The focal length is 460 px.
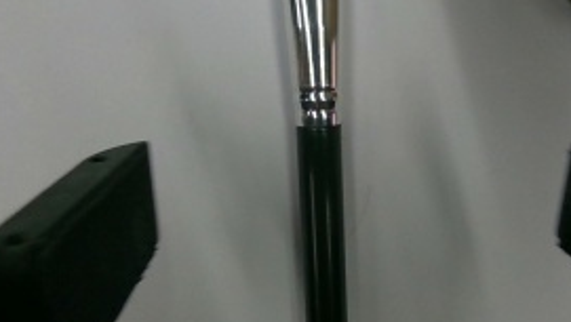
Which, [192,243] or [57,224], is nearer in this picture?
[57,224]

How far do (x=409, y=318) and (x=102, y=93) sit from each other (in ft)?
0.354

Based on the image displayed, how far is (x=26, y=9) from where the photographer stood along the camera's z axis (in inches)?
4.75

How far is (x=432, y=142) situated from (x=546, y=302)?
61 millimetres

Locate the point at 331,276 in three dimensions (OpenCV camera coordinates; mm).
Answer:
(13, 30, 122)

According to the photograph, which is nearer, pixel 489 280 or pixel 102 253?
pixel 102 253

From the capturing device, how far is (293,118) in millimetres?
125

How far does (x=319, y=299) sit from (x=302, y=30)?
7.0cm

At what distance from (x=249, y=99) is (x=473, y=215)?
2.81 inches

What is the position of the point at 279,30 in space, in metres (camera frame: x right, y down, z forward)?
(-0.001, -0.035, 0.120)

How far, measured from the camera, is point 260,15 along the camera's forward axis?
0.120 meters

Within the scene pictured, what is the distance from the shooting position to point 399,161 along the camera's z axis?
127 millimetres

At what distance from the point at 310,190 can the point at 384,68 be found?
0.127 feet

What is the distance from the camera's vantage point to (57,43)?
0.401 feet

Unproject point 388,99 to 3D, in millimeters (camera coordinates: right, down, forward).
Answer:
(28, -17, 123)

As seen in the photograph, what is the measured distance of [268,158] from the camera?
5.01 inches

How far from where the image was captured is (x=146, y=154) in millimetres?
91

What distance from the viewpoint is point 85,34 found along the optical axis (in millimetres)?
122

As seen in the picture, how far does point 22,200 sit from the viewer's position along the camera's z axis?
0.430 feet

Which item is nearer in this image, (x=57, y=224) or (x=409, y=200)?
(x=57, y=224)

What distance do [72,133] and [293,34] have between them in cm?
6.5
